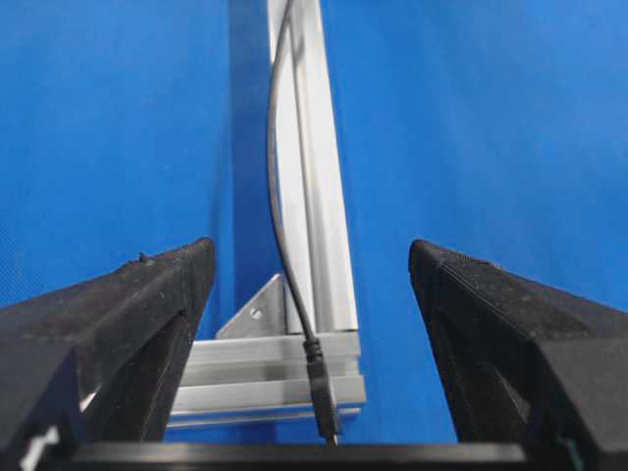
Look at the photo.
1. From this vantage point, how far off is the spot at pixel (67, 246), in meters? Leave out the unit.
0.293
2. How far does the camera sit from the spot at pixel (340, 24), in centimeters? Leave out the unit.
39.5
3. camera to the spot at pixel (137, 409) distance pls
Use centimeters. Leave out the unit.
11.8
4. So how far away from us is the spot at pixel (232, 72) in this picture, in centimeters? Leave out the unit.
35.9
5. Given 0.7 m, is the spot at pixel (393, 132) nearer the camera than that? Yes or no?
yes
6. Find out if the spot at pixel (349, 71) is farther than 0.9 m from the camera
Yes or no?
no
